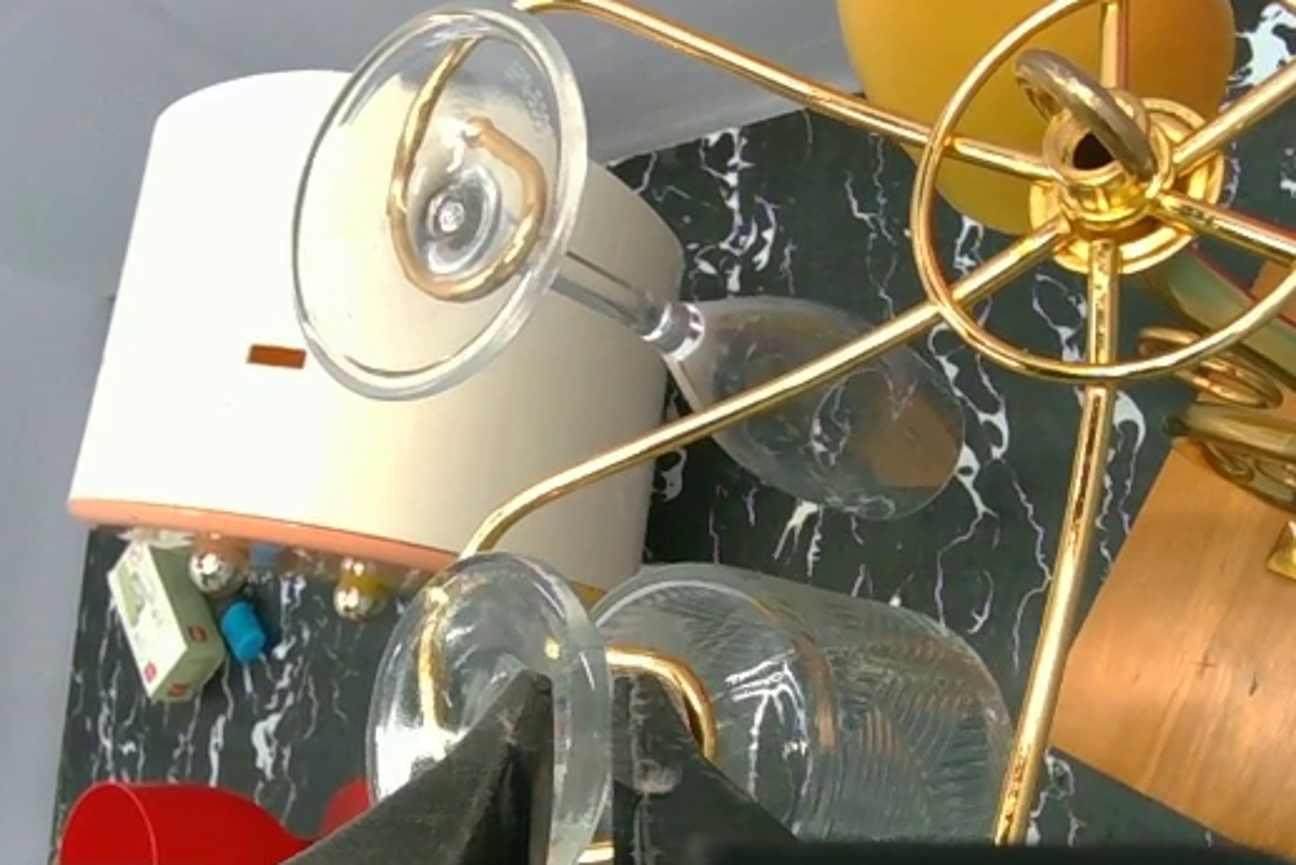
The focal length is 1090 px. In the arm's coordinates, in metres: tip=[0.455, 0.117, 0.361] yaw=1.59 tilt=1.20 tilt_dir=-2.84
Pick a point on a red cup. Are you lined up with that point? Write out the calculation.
Red cup: at (194, 831)
Spot straight below the gripper: (587, 697)
Gap right in the image ≈ -0.391 m
Gap up in the image ≈ -0.015 m
Image right, in the arm's axes = (cos(yaw), sin(yaw)) = (cos(1.59), sin(1.59)) = (-0.019, 1.000)
Image up, in the arm's axes = (-sin(yaw), cos(yaw)) = (-1.000, -0.019)
Move = gap right × image right + gap up × image up = -0.391 × (-0.019, 1.000) + (-0.015) × (-1.000, -0.019) = (0.022, -0.391) m
Target = tip + move = (0.455, 0.117) + (0.022, -0.391) = (0.477, -0.274) m
Length of the move = √(0.022² + (-0.391)²) = 0.392 m
Lined up (within 0.02 m)? 0.392 ≥ 0.02, so no
